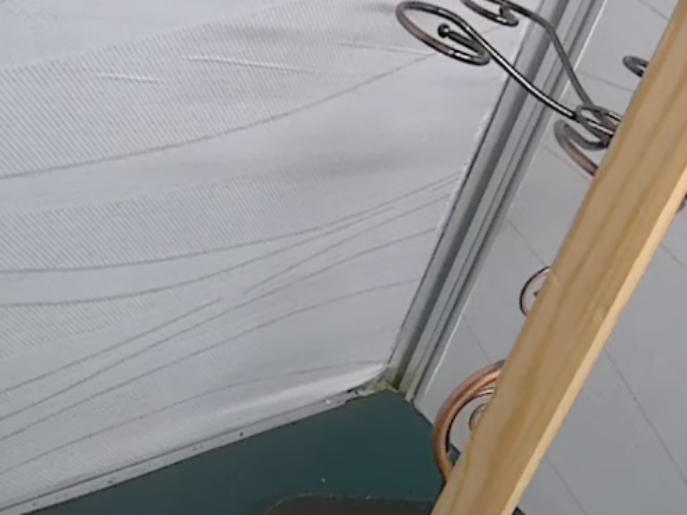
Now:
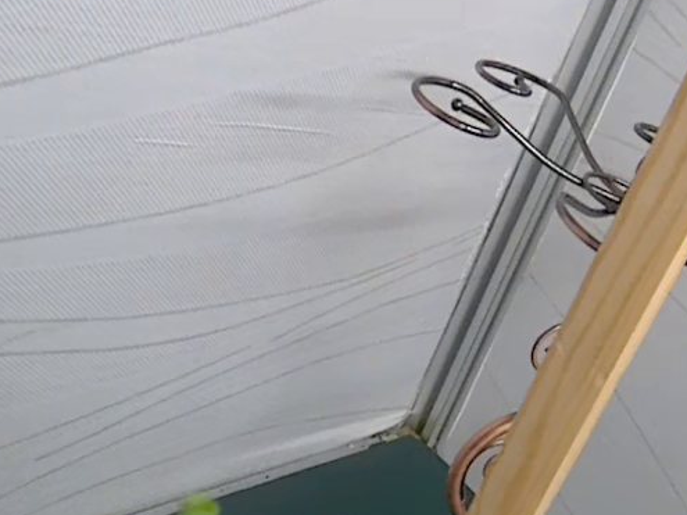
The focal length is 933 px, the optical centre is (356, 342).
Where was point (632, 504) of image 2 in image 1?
[615, 454]
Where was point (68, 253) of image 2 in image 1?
[28, 197]
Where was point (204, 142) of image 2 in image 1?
[172, 77]
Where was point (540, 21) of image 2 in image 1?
out of view
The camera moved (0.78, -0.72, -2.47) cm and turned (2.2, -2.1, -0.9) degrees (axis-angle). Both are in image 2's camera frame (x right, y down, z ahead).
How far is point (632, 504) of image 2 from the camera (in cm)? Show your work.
Same point in image 1: (615, 454)
Lens distortion: small, but non-square pixels can throw off triangulation
Depth: about 73.4 cm
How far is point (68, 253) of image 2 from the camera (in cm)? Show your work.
Same point in image 1: (28, 197)
Lens distortion: small, but non-square pixels can throw off triangulation
Depth: about 49.7 cm
